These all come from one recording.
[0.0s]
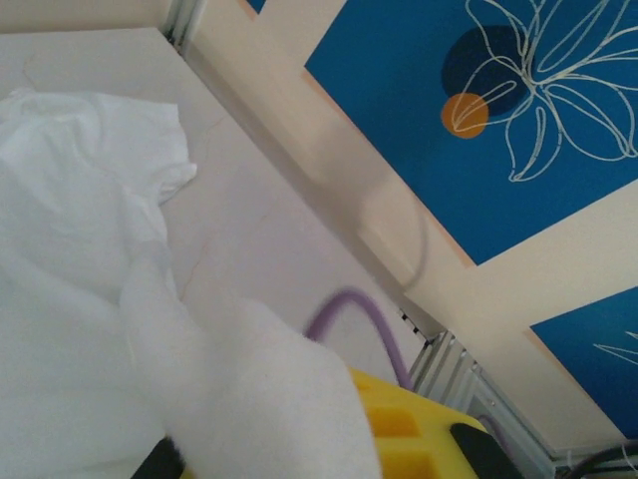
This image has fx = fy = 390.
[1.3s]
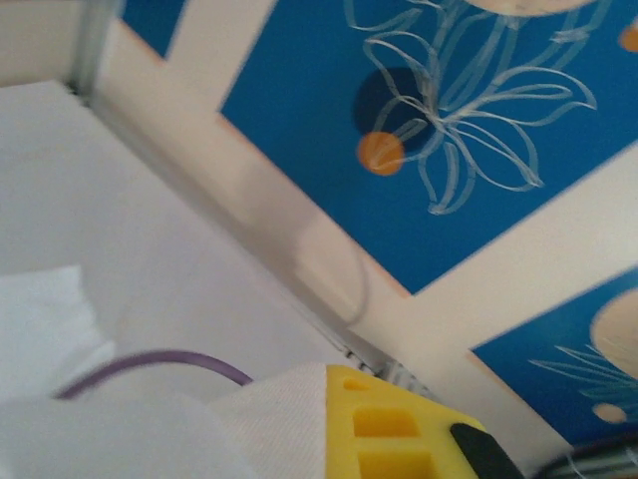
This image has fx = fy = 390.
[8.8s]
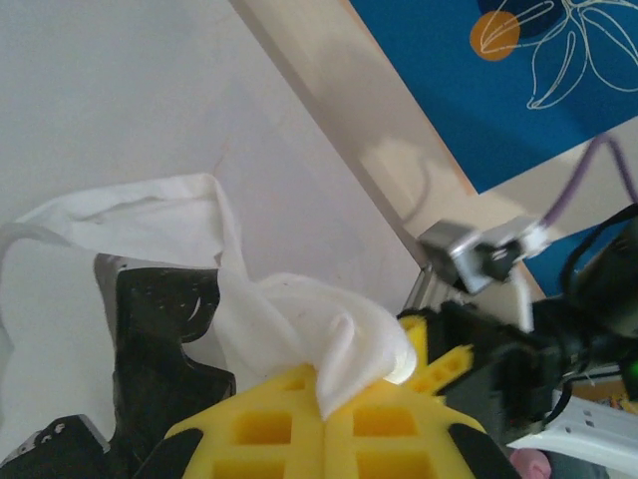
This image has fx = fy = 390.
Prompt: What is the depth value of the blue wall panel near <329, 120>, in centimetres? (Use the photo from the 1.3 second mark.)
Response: The camera sees the blue wall panel near <329, 120> at a depth of 52.9 cm.

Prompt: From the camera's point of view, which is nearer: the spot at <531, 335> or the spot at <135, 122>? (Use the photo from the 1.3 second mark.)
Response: From the camera's viewpoint, the closer of the spot at <531, 335> and the spot at <135, 122> is the spot at <531, 335>.

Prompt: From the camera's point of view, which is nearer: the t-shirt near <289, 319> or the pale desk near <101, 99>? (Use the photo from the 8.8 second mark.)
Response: In the depth comparison of the t-shirt near <289, 319> and the pale desk near <101, 99>, the closer one is the t-shirt.

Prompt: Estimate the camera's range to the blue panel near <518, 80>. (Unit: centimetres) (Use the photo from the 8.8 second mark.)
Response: The blue panel near <518, 80> has a depth from the camera of 52.7 cm.

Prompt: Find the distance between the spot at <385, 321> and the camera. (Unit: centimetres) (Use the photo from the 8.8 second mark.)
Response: Measured from the camera, the spot at <385, 321> is 9.2 cm away.

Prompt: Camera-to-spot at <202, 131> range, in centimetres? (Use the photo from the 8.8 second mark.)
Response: The range from the camera to the spot at <202, 131> is 44.4 cm.

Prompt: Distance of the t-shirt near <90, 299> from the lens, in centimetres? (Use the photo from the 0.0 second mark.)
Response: The depth at the t-shirt near <90, 299> is 39.7 cm.

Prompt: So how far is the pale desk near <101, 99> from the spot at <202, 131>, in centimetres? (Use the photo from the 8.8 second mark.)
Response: The estimated distance from the spot at <202, 131> to the pale desk near <101, 99> is 10.6 cm.

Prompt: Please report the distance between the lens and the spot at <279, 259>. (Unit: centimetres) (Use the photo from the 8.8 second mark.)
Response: In camera coordinates, the spot at <279, 259> has a depth of 44.7 cm.

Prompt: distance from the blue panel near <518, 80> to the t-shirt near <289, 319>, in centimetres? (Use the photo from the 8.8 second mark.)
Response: The straight-line distance between the blue panel near <518, 80> and the t-shirt near <289, 319> is 56.0 cm.

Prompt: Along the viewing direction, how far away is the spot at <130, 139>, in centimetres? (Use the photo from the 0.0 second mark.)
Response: The spot at <130, 139> is at a depth of 52.2 cm.

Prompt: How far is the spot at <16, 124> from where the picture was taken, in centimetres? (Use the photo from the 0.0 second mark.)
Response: Measured from the camera, the spot at <16, 124> is 44.7 cm away.

